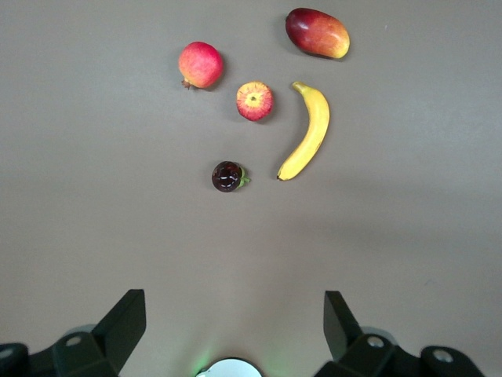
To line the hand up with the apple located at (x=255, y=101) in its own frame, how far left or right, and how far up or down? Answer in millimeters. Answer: Right by 13mm, up by 190mm.
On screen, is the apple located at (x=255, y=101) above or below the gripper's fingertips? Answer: Above.
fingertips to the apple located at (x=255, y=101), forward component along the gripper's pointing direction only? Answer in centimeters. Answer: 40.1cm.
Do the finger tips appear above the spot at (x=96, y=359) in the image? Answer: Yes.
